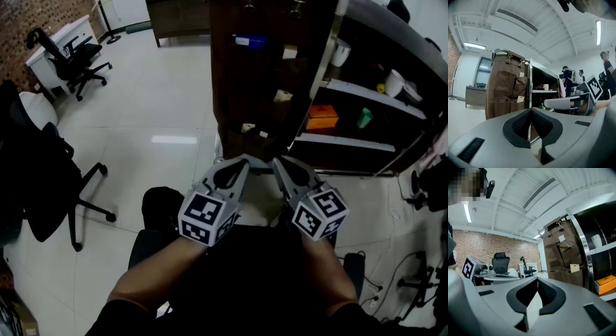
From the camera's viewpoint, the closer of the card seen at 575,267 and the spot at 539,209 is the card seen at 575,267.
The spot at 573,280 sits 20 cm from the camera.
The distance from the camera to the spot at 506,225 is 212 cm.
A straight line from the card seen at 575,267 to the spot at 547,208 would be 224 cm long.
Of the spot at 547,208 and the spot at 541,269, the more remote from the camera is the spot at 541,269.
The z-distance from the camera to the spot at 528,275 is 232 cm.
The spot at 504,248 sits 255 cm from the camera.
